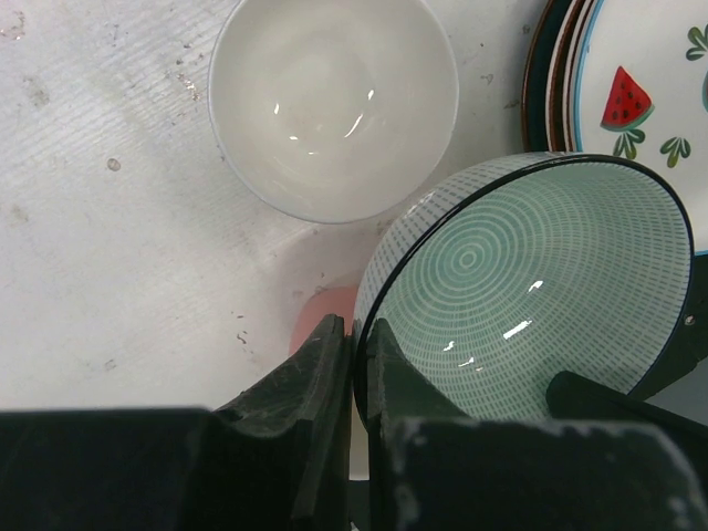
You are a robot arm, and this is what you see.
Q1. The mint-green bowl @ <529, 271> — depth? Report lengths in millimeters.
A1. The mint-green bowl @ <529, 271> sits about 178 mm away.

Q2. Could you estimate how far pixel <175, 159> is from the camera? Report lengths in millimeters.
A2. About 279 mm from the camera.

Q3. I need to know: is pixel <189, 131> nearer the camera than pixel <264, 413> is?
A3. No

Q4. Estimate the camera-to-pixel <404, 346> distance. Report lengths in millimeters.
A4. It's 168 mm away.

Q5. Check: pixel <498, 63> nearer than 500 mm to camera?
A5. Yes

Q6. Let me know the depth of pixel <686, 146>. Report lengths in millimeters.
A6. 278 mm.

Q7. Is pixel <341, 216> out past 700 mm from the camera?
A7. No

